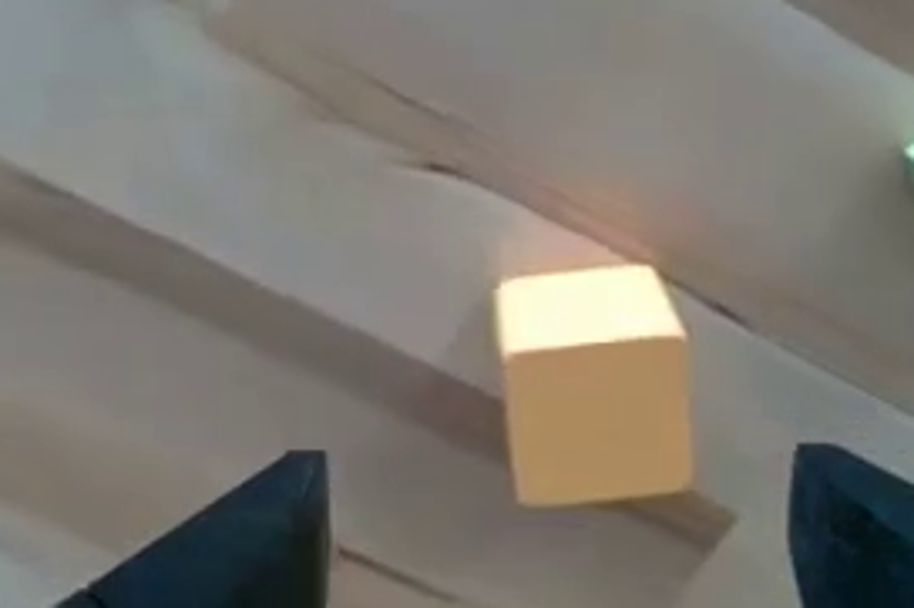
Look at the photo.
The brightly pale block at (593, 334) measures 0.029 metres across.
The z-distance from the camera to the brightly pale block at (593, 334) is 0.174 metres.
